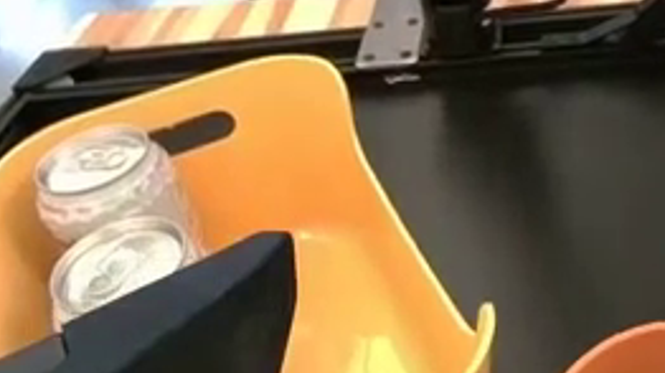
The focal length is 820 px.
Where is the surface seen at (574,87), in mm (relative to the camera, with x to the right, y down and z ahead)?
(192, -78, 632)

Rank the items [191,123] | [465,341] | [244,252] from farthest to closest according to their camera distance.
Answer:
1. [191,123]
2. [465,341]
3. [244,252]

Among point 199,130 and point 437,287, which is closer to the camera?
point 437,287

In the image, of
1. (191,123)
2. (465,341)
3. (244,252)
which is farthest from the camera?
(191,123)

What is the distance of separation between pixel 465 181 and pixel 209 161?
17.2 cm

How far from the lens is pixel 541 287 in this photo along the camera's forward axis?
477mm

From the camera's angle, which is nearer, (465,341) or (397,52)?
(465,341)

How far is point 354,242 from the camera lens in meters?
0.53

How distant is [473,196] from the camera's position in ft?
1.83

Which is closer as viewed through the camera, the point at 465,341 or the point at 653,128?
the point at 465,341

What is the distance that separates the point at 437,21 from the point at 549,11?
11.4 centimetres

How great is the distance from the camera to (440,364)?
40.7cm

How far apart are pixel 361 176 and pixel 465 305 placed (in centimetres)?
9.7

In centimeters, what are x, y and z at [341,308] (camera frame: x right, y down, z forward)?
(0.7, 7.0, 49.2)

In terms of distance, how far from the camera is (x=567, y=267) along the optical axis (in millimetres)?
484

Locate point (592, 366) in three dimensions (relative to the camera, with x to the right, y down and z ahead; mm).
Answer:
(89, 62, 274)

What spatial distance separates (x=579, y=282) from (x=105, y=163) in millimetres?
266

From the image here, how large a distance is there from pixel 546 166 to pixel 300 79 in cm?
18.4

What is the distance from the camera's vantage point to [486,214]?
54.0cm

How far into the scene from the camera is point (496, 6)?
75.1 cm

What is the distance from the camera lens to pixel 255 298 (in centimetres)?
9.6

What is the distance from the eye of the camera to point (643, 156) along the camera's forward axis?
1.796ft

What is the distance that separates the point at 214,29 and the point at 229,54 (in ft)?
0.25
